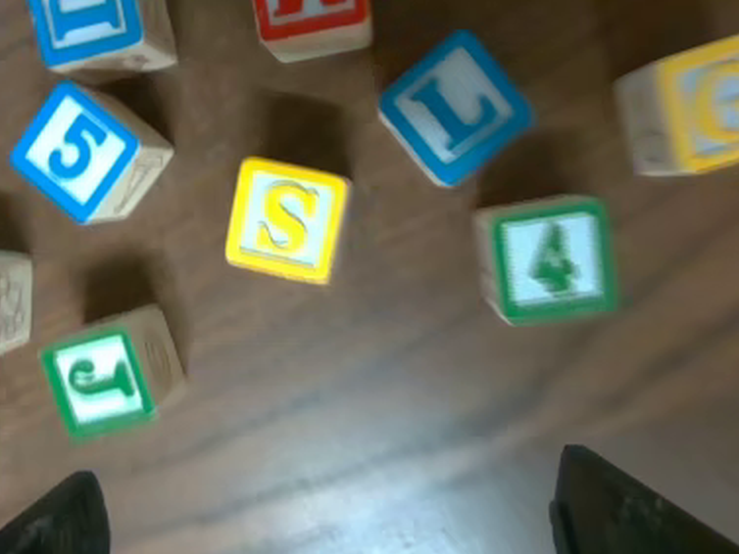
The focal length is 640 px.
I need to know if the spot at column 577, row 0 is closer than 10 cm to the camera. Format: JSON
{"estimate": false}
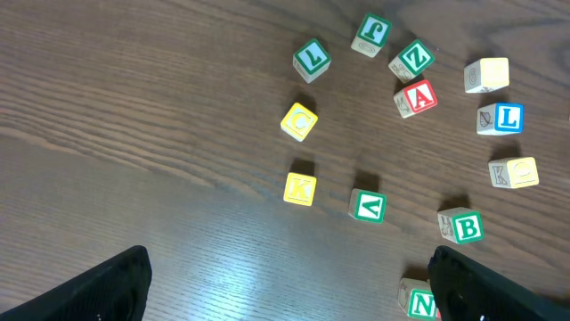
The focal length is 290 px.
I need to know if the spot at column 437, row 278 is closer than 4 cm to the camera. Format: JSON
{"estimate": false}
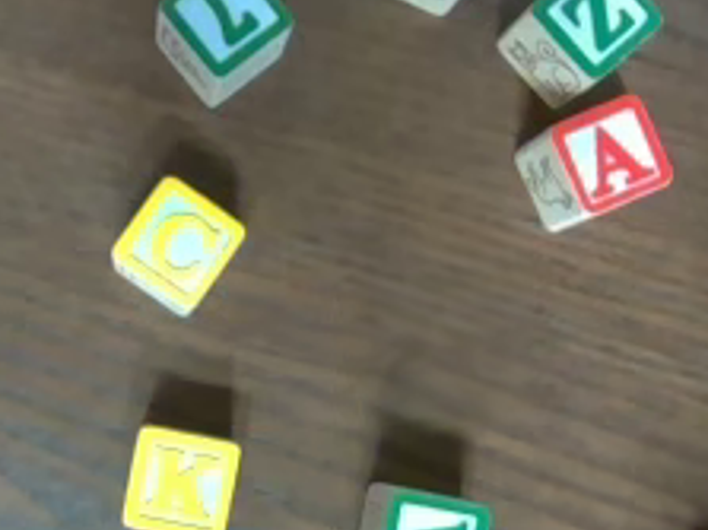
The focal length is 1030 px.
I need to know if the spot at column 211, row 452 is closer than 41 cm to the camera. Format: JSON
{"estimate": true}
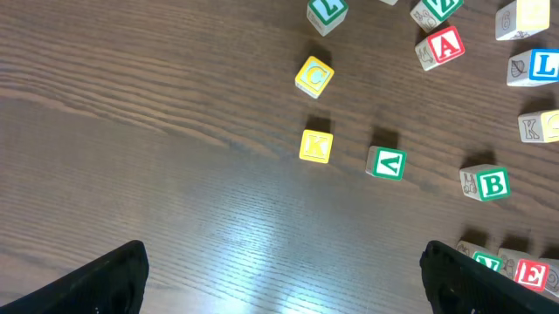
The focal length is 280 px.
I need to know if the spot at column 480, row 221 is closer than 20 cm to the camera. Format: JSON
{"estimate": false}
